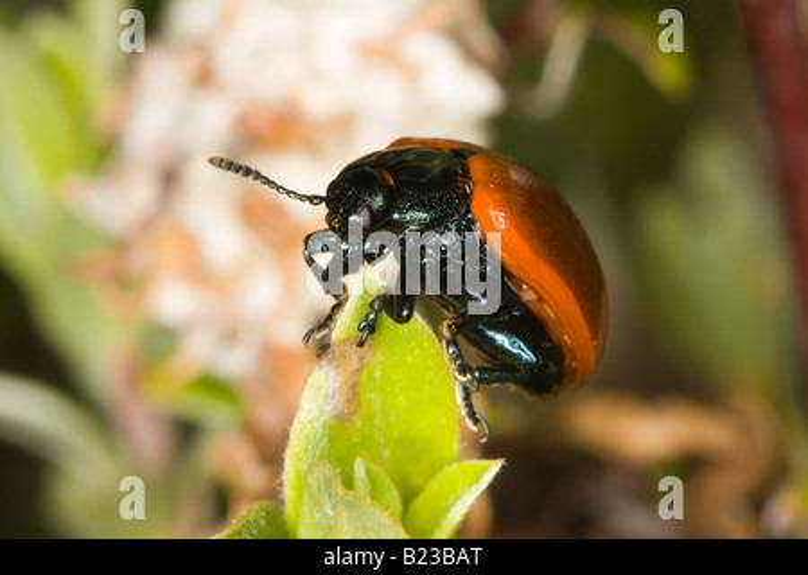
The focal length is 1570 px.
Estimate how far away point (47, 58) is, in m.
0.06
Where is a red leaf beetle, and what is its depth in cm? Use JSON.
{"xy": [526, 257], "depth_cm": 4.6}
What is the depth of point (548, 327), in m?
0.05
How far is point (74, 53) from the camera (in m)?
0.06
